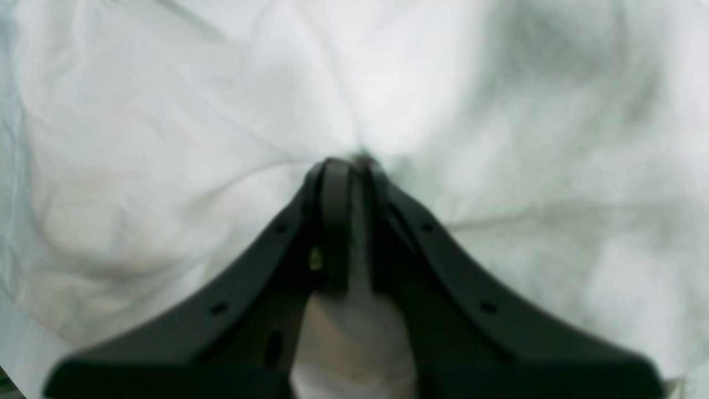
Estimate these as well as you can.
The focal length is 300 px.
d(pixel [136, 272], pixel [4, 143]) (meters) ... 0.08
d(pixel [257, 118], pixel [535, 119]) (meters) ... 0.10
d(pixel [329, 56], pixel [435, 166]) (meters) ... 0.06
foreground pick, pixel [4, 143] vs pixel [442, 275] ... pixel [442, 275]
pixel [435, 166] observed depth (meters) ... 0.11
